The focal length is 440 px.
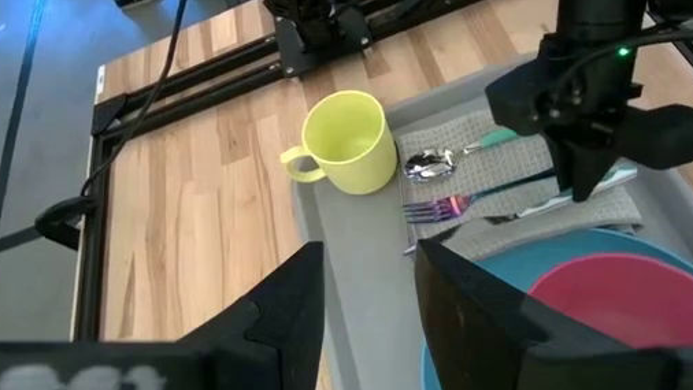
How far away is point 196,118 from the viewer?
2.131 ft

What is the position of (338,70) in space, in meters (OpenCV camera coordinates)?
(-0.011, -0.172, 0.607)

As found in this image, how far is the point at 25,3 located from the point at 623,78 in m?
3.894

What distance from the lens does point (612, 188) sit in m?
0.427

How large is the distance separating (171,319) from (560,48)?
48.2cm

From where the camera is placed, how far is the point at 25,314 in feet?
5.756

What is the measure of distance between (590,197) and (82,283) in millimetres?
597

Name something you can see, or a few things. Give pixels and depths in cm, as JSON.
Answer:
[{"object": "fork", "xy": [448, 208], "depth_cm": 46.4}, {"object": "spoon", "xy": [434, 167], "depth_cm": 48.8}]

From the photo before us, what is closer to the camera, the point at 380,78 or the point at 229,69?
the point at 380,78

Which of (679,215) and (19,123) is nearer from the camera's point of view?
(679,215)

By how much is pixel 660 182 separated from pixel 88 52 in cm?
286.6

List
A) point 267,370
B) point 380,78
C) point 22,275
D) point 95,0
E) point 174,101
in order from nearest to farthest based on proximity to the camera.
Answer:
point 267,370, point 380,78, point 174,101, point 22,275, point 95,0

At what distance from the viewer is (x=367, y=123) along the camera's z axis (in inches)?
19.94

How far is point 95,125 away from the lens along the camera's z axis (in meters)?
0.678

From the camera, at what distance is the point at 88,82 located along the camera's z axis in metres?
2.359

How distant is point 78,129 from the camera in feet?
7.203

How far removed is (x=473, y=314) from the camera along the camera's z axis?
73 mm

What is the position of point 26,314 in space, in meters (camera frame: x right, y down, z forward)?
(-1.295, 0.483, 1.752)
